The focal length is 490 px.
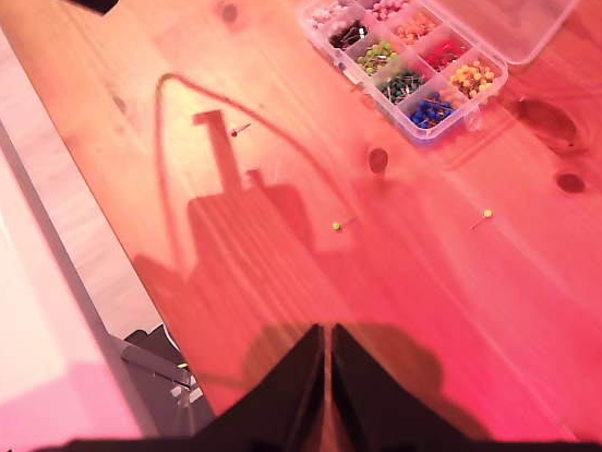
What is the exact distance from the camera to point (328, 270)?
0.26 meters

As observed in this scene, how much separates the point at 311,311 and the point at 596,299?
0.14m

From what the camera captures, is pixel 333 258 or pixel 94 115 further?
pixel 94 115

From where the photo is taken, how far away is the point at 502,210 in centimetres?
25.7

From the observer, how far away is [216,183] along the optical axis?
29.9 cm

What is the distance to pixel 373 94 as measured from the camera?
285mm

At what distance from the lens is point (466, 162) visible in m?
0.27

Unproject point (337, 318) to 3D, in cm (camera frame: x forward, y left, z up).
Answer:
(25.3, -1.9, -4.8)

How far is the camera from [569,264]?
0.786ft

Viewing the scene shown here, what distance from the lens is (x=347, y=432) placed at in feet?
0.33

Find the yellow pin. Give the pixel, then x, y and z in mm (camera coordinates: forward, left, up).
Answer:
[486, 212], at (257, -98, 7)

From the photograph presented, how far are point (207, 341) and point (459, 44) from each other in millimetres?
222

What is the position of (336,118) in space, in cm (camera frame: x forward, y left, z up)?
(29.9, -2.2, 6.5)

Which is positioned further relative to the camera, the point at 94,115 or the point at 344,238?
the point at 94,115

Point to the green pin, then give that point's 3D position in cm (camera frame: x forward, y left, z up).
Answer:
(337, 226), at (27.0, -2.0, 0.0)

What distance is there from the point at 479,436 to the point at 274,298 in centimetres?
11.9

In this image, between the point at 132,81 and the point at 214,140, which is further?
the point at 132,81

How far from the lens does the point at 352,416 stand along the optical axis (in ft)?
0.30

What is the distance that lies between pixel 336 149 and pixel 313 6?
100mm
